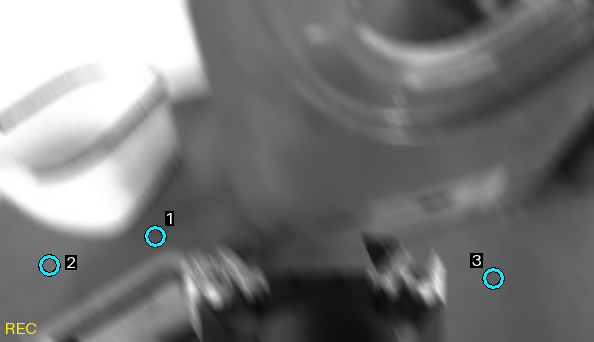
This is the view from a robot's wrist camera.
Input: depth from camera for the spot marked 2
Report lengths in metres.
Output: 0.681 m
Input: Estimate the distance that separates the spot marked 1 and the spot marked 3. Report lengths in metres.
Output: 0.721 m
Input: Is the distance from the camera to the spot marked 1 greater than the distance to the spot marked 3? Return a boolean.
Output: true
